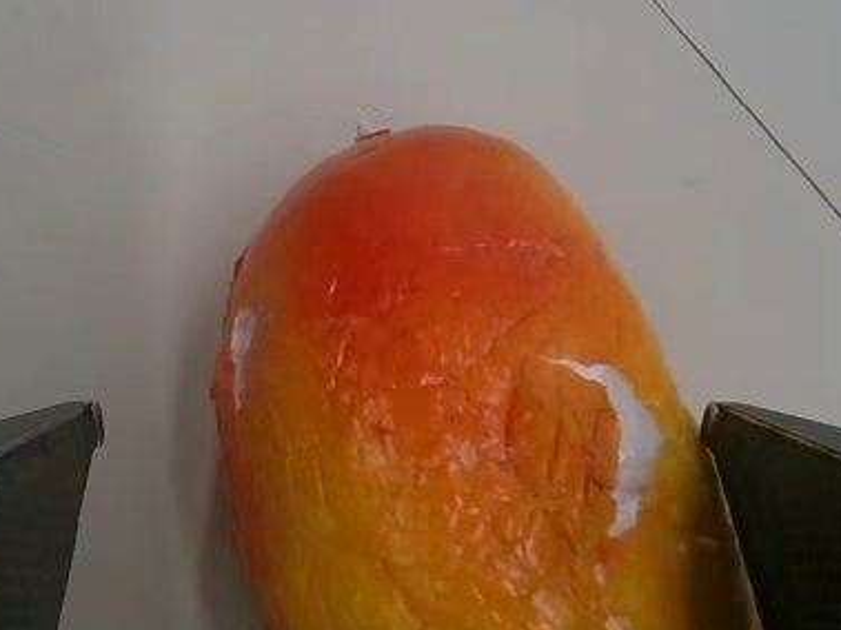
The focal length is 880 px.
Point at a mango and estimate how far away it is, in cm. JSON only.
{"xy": [493, 529], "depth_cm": 7.6}
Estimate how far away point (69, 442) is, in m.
0.088
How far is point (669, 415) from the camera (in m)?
0.088
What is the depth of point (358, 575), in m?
0.075
